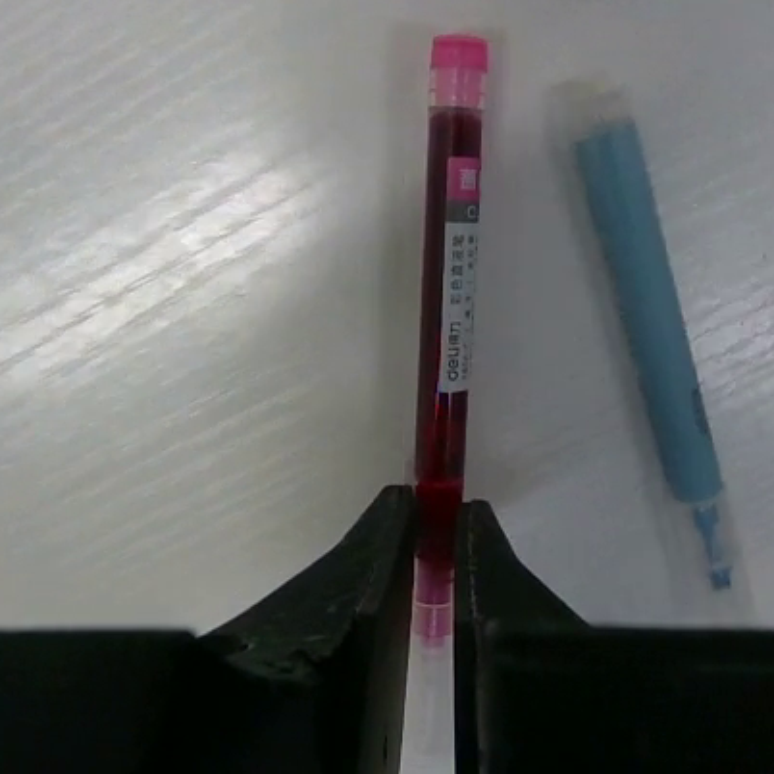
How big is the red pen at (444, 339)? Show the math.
True span ≈ 9.3 cm
Edge pixels: (432, 560), (461, 35)
Span in pixels = sqrt((461 - 432)^2 + (560 - 35)^2) = 526 px
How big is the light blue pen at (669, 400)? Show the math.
True span ≈ 11.3 cm
Edge pixels: (591, 85), (717, 589)
Span in pixels = sqrt((717 - 591)^2 + (589 - 85)^2) = 520 px
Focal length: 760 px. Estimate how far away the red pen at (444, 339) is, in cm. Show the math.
Distance from the camera = focal length * true span / span in pixels = 760 * 9.3 / 526 = 13.4 cm
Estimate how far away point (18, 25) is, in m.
0.122
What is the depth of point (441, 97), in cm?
12.6
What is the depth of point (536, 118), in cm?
13.6
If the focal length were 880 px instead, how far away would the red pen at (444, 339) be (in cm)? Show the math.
Distance from the camera = focal length * true span / span in pixels = 880 * 9.3 / 526 = 15.6 cm
